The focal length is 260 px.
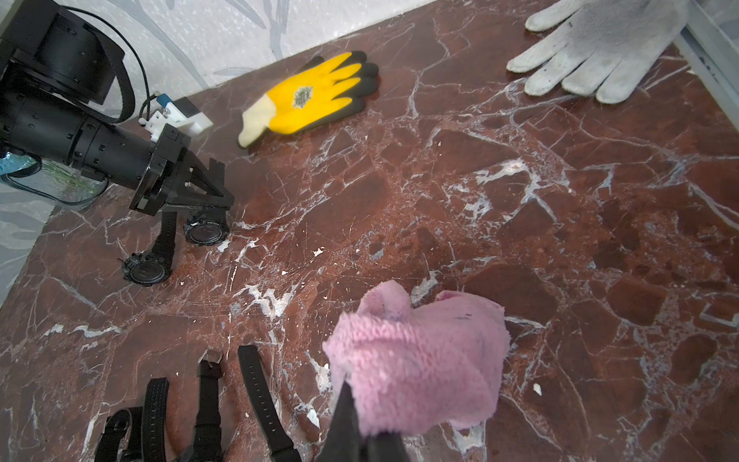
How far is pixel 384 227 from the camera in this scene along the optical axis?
0.305m

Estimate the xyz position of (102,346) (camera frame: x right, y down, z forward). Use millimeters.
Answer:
(-382, 156, 383)

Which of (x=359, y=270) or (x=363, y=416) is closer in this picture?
(x=363, y=416)

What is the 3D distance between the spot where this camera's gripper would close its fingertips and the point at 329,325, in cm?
19.5

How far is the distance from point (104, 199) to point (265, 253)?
461 millimetres

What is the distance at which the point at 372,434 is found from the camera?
0.210 feet

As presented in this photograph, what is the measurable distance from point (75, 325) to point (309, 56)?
0.584m

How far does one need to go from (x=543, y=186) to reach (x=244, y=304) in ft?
1.191

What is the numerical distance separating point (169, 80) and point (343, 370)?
773mm

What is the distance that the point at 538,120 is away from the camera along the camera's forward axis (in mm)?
292

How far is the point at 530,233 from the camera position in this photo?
251 mm

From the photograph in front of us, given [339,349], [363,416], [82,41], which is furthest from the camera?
[82,41]

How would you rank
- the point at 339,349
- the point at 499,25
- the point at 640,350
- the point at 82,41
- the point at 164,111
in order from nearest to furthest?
the point at 339,349
the point at 640,350
the point at 82,41
the point at 164,111
the point at 499,25

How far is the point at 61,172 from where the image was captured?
50.3 cm

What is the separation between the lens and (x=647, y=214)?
0.226 metres

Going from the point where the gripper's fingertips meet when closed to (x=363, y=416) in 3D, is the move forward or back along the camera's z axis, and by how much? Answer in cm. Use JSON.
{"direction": "back", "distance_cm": 2.9}

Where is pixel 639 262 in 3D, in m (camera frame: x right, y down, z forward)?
(0.232, 0.023, 0.216)

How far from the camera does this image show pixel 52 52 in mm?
234

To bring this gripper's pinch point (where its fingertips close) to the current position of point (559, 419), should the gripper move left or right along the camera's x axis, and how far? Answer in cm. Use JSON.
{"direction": "right", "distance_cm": 15.0}

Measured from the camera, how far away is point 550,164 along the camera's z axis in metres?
0.270

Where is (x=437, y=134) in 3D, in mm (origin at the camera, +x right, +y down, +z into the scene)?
(98, -117, 330)

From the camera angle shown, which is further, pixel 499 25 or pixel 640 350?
pixel 499 25

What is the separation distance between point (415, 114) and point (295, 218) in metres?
0.211

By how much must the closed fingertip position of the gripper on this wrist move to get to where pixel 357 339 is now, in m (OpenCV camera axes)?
(-0.002, -0.018, -0.009)

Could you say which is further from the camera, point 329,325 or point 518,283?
point 329,325

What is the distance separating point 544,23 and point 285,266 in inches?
17.38

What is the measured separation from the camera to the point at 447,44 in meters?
0.383
